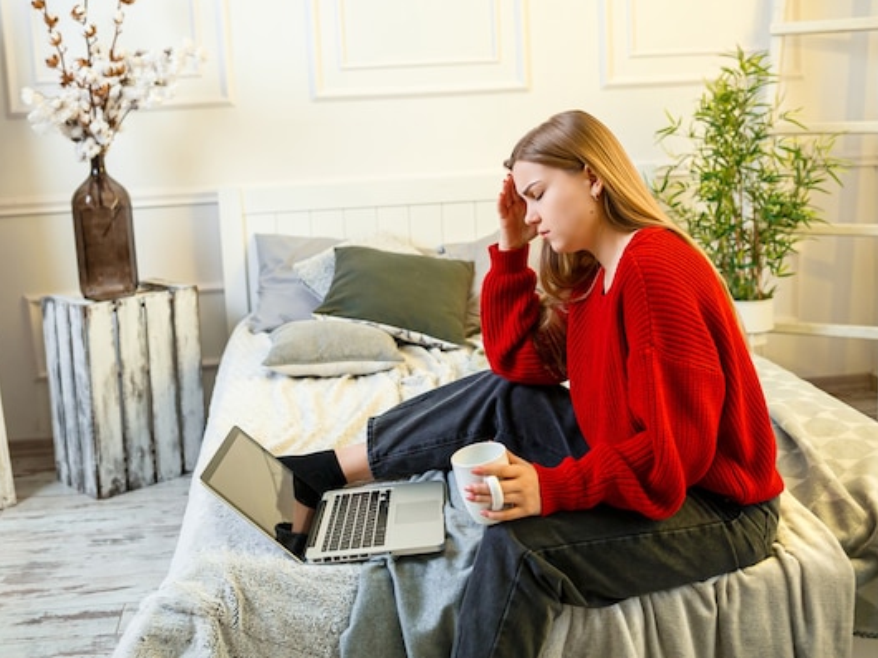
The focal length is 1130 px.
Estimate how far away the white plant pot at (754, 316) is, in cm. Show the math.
Edge pixels: (736, 310), (774, 310)
Real span ≈ 12.4 cm
Span in pixels = 774 − 736 = 38 px
Distance from the camera = focal length × real span ÷ span in pixels = 1130 × 12.4 ÷ 38 = 368.7 cm
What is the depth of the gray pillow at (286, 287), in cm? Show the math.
Edge pixels: (267, 233), (267, 332)
Real span ≈ 31.6 cm
Span in pixels = 332 − 233 = 99 px
Distance from the camera = focal length × real span ÷ span in pixels = 1130 × 31.6 ÷ 99 = 360.7 cm
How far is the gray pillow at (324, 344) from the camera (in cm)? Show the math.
Edge pixels: (264, 359), (403, 359)
Real span ≈ 38.5 cm
Span in pixels = 403 − 264 = 139 px
Distance from the camera = focal length × real span ÷ span in pixels = 1130 × 38.5 ÷ 139 = 313.0 cm
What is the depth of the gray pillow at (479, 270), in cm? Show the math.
Edge pixels: (493, 232), (472, 337)
Real span ≈ 34.8 cm
Span in pixels = √((493 − 472)² + (337 − 232)²) = 107 px
Distance from the camera = focal length × real span ÷ span in pixels = 1130 × 34.8 ÷ 107 = 367.5 cm
